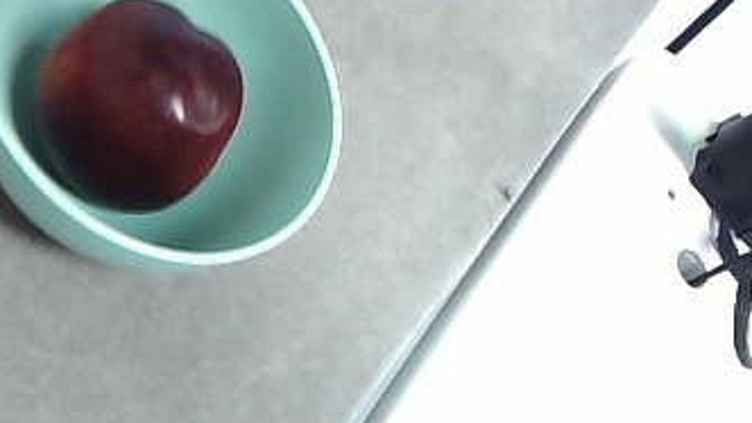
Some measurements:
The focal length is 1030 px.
- From this photo, how wide is the plum (m)? Just the number.
= 0.061
- How far into the scene is the plum, counting from the camera (m)? Just the number.
= 0.298
- What's the length of the vector from the plum located at (139, 100) to the teal bowl located at (284, 182) (m)? Just the number.
= 0.062
- Range to the teal bowl (m)? Just the number.
= 0.340
